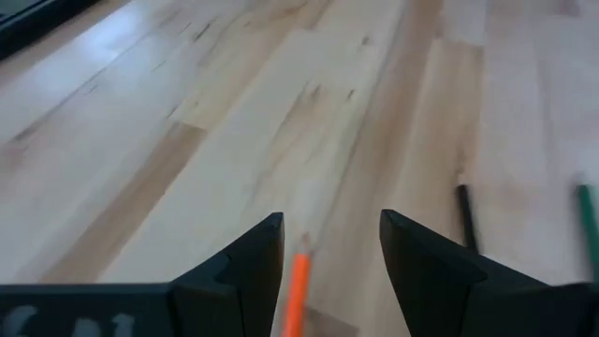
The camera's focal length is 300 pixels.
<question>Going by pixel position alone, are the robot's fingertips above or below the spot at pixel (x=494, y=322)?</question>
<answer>above</answer>
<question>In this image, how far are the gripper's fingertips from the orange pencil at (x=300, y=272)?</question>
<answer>0.059 metres</answer>
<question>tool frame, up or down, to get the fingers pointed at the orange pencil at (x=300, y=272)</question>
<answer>down</answer>
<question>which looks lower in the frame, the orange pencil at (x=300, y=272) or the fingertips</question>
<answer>the orange pencil at (x=300, y=272)</answer>
